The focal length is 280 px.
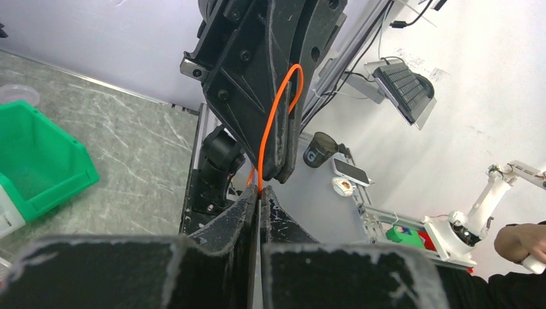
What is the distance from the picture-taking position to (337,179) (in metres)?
0.869

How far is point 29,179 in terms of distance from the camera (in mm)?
463

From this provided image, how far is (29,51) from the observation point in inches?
27.15

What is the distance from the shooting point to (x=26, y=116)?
1.560ft

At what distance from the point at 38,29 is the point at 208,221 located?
619 millimetres

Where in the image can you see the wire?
(267, 127)

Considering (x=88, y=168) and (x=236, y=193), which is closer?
(x=88, y=168)

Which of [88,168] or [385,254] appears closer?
[385,254]

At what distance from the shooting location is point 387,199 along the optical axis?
1.464 meters

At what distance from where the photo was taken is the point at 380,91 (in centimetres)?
81.6

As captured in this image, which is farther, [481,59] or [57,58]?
[481,59]

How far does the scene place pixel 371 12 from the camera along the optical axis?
26.56 inches

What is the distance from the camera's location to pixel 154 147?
2.101 feet

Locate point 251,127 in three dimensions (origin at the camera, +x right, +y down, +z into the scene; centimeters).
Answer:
(-1.2, -1.7, 16.7)

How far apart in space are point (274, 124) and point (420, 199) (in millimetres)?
1546

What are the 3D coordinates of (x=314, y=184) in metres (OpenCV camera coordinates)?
(0.125, 0.084, 0.827)

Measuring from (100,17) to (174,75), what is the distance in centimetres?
20.8

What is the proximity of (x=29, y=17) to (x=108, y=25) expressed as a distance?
16.9 cm
